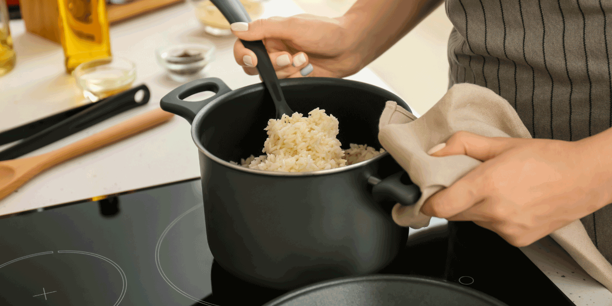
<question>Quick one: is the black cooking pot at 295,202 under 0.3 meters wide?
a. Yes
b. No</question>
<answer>a. Yes</answer>
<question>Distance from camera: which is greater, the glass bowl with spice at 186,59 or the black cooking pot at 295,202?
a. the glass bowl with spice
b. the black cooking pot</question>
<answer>a. the glass bowl with spice</answer>
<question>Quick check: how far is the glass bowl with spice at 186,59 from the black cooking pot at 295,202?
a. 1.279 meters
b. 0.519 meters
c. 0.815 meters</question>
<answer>b. 0.519 meters</answer>
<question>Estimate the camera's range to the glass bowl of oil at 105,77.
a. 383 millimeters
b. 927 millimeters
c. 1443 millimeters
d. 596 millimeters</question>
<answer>b. 927 millimeters</answer>
